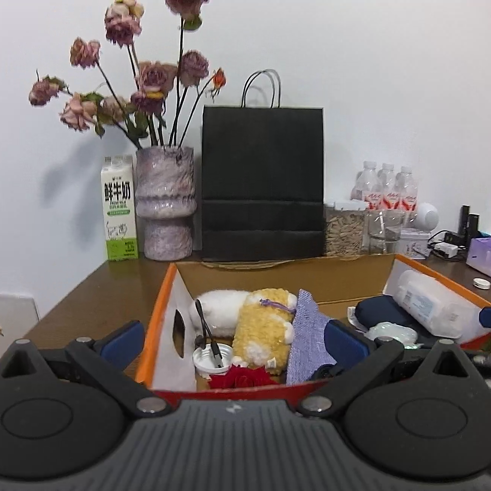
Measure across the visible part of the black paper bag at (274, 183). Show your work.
True size ≈ 24.7 cm
Endpoints: (201, 183), (323, 183)
Size in pixels = 323 − 201 = 122 px
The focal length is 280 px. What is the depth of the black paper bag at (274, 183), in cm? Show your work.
Distance from the camera = focal length × true size / size in pixels = 280 × 24.7 / 122 = 56.7 cm
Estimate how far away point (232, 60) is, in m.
0.57
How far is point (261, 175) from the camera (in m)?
0.55
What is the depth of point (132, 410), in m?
0.06
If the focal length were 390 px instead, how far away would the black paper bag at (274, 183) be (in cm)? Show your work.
Distance from the camera = focal length × true size / size in pixels = 390 × 24.7 / 122 = 79.0 cm
